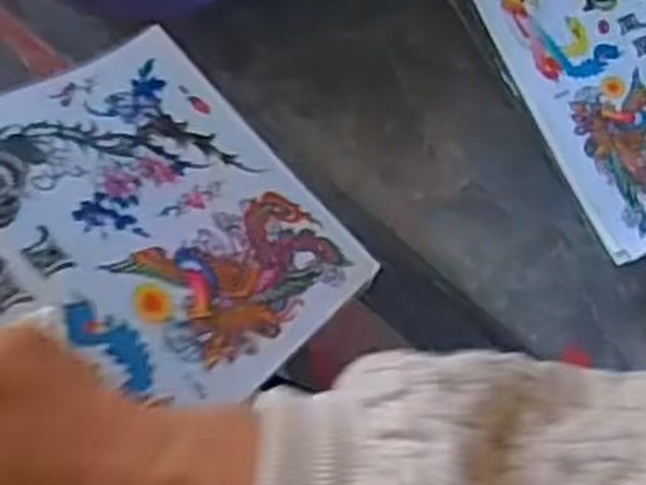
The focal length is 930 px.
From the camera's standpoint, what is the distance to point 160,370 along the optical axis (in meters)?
0.357

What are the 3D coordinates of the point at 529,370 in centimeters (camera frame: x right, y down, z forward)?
(7.1, 4.3, 32.4)

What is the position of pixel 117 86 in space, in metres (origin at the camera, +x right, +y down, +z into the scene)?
(-0.097, -0.074, 0.435)

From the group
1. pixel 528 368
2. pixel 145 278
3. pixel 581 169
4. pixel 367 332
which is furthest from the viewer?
pixel 367 332

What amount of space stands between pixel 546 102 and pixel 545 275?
0.391ft

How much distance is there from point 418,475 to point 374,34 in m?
0.466

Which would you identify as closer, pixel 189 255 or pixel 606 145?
pixel 189 255

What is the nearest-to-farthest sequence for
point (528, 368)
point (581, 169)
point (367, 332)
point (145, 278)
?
point (528, 368), point (145, 278), point (581, 169), point (367, 332)

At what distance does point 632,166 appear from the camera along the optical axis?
626mm

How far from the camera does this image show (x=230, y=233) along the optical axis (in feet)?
1.362

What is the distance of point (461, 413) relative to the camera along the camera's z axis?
28.5 cm

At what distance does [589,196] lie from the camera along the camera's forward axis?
62.0cm

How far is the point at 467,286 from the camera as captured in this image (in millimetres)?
630

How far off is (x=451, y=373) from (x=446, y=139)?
38.5cm

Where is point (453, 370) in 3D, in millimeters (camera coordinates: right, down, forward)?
(42, 40, 301)

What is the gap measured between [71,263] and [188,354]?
0.187ft

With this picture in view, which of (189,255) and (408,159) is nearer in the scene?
(189,255)

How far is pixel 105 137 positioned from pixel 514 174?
0.339m

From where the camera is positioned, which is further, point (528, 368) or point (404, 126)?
point (404, 126)

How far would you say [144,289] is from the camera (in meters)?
0.370

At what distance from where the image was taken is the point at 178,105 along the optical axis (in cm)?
44.5

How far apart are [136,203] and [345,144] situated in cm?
28.2

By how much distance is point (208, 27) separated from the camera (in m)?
0.677
